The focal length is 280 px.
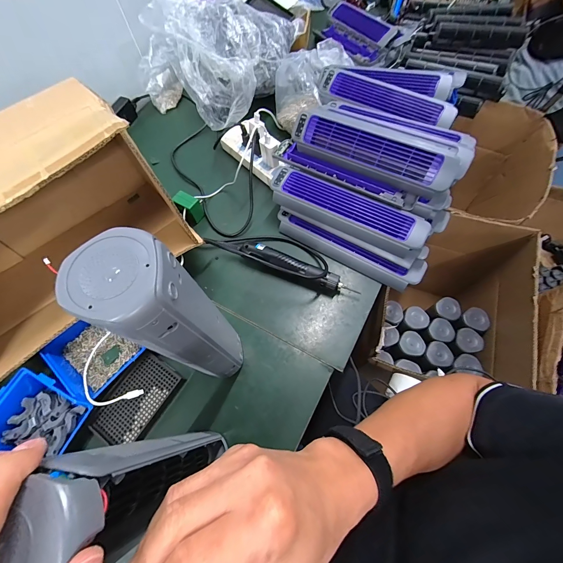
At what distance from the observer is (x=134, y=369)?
1.533 feet

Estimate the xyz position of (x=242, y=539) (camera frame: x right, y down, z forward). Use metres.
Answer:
(-0.019, 0.127, 0.137)

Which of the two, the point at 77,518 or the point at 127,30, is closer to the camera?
the point at 77,518

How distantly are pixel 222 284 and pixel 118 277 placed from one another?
0.34 meters

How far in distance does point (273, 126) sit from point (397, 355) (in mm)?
769

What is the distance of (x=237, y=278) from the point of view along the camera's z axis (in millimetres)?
559

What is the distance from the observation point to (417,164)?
47.0cm

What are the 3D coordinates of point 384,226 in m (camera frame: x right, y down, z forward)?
(0.182, -0.097, 0.493)

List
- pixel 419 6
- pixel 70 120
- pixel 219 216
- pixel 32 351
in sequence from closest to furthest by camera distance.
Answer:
pixel 70 120, pixel 32 351, pixel 219 216, pixel 419 6

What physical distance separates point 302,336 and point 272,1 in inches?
40.25

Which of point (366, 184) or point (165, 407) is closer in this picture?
point (165, 407)

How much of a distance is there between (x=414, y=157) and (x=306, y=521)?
0.51 meters

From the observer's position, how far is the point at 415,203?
1.698ft

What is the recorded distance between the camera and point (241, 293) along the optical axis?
543 mm

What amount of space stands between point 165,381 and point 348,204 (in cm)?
44.7

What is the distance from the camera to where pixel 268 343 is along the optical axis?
488 mm

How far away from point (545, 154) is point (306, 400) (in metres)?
1.09

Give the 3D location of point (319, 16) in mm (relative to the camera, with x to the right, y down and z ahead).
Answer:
(139, -966, 1015)

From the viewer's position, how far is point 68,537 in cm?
13.4

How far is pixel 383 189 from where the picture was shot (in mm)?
502

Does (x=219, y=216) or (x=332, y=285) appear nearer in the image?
(x=332, y=285)

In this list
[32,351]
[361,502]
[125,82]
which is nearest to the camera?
[361,502]

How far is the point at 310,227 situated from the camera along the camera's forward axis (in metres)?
0.56
